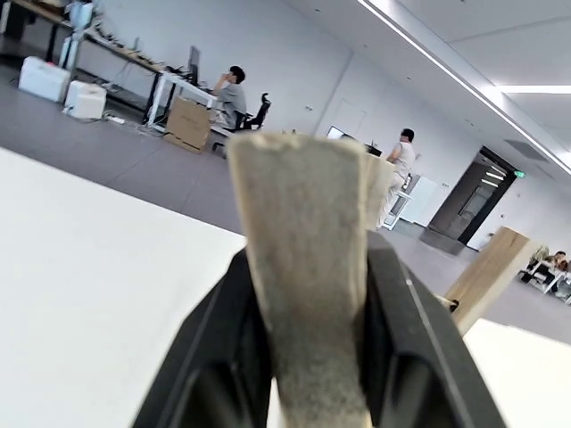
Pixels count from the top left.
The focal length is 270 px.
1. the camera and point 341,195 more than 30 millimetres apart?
yes
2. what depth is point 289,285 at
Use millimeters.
60 millimetres
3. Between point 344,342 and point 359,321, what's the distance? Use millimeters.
6 millimetres
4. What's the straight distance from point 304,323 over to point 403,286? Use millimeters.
24 millimetres
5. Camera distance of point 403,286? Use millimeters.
61 millimetres
